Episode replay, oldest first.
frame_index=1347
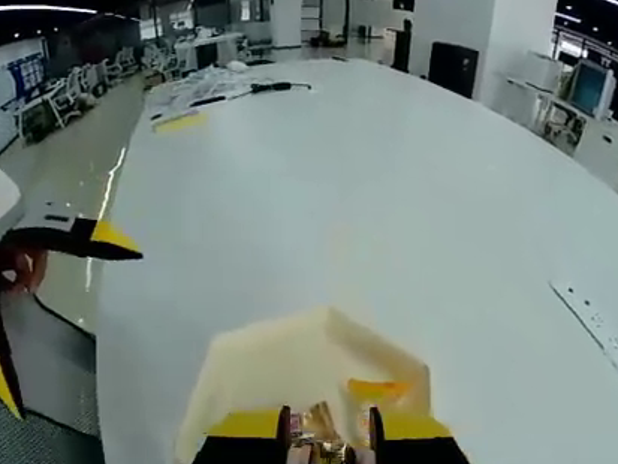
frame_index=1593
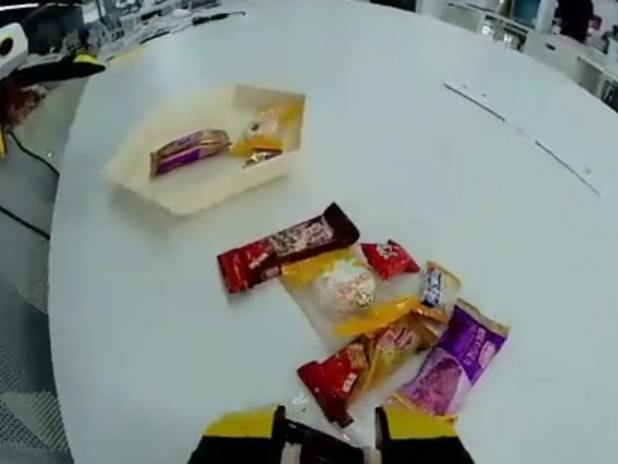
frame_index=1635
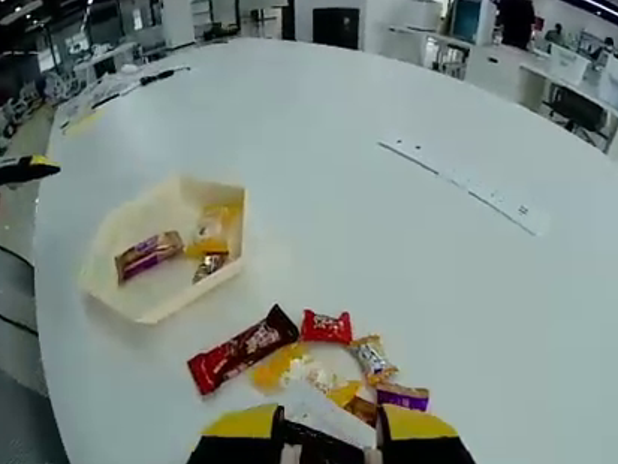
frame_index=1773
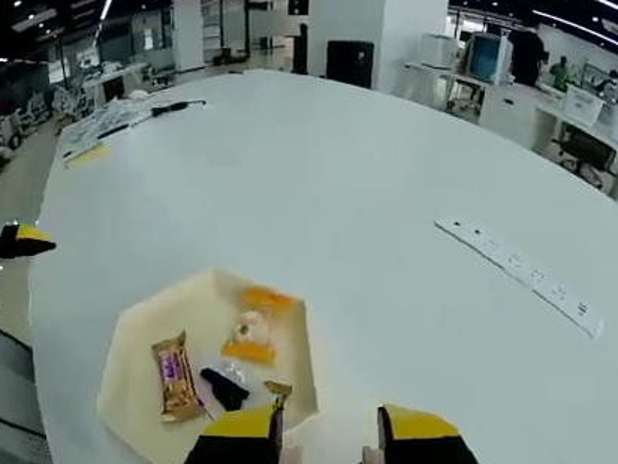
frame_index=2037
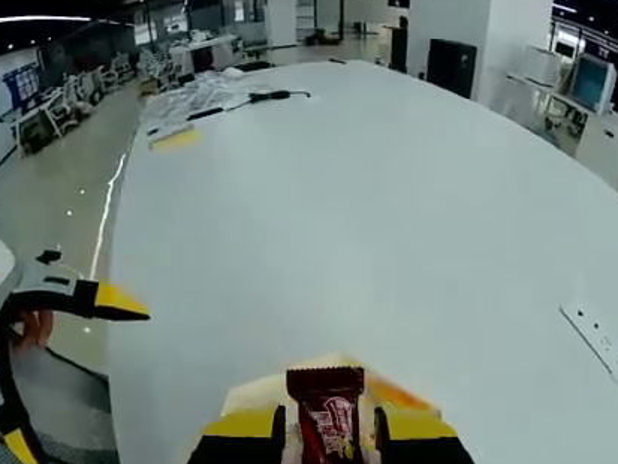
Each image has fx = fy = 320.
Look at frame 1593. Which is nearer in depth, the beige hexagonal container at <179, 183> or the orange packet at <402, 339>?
the orange packet
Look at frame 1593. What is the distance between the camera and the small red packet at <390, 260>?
20.1 cm
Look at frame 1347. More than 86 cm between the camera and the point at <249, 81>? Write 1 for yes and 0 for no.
1
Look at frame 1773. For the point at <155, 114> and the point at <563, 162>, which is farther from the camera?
the point at <563, 162>
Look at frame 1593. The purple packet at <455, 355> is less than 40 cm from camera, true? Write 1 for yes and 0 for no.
1
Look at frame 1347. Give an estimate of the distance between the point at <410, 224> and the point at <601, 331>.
32.8 cm
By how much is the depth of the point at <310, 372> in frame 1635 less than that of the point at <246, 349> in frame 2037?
9.9 cm
